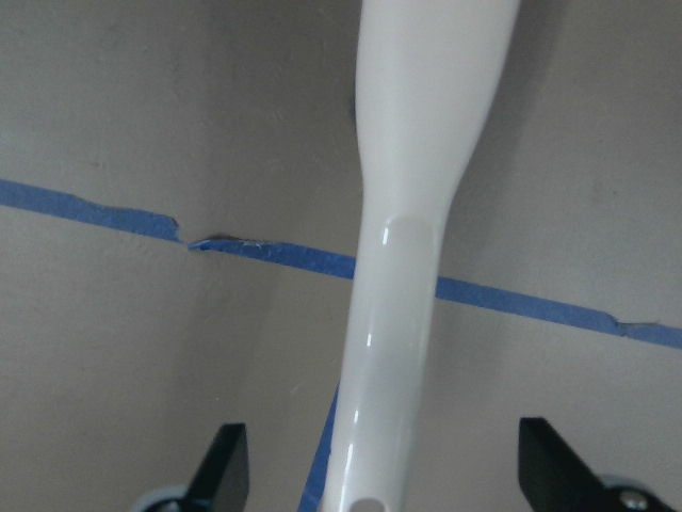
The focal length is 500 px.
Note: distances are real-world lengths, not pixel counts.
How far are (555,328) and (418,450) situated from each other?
88mm

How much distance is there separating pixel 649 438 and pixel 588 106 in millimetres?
173

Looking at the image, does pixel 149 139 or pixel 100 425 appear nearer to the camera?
pixel 149 139

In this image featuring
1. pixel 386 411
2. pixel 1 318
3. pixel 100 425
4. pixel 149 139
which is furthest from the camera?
pixel 100 425

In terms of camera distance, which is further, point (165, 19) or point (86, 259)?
point (86, 259)

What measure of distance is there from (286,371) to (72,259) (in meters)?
0.098

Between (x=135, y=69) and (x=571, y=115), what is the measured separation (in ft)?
0.508

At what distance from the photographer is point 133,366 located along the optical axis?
21.3cm

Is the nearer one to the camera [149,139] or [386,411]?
[386,411]

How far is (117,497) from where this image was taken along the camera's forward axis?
0.243 m

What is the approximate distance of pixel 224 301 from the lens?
0.666ft

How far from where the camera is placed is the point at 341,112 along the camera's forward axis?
0.577ft

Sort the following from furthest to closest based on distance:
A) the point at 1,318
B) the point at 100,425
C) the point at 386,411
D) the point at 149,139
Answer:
the point at 100,425
the point at 1,318
the point at 149,139
the point at 386,411

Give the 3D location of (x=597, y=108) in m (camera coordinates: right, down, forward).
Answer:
(0.093, -0.055, 0.180)

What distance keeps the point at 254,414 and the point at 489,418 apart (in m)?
0.111

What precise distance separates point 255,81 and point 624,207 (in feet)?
0.494

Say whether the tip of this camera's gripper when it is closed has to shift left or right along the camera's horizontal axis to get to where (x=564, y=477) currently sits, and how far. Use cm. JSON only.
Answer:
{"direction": "right", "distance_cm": 4.0}

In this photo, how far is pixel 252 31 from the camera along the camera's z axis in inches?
6.47

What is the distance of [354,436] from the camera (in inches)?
5.67

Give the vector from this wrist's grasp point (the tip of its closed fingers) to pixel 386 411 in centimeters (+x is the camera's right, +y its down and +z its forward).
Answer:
(0.0, -1.3, -1.8)

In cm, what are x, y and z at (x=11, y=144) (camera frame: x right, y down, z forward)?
(-11.7, -4.0, 17.4)

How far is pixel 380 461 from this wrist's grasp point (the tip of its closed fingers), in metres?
0.017

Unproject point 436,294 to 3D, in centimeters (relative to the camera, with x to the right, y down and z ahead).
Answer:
(3.9, 1.6, 20.8)

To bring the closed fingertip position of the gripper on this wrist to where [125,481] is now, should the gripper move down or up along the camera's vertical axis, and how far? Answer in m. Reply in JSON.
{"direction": "down", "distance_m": 0.051}

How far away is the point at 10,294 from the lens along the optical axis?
7.74 inches

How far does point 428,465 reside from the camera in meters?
0.245

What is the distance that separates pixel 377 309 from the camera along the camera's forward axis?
0.475ft
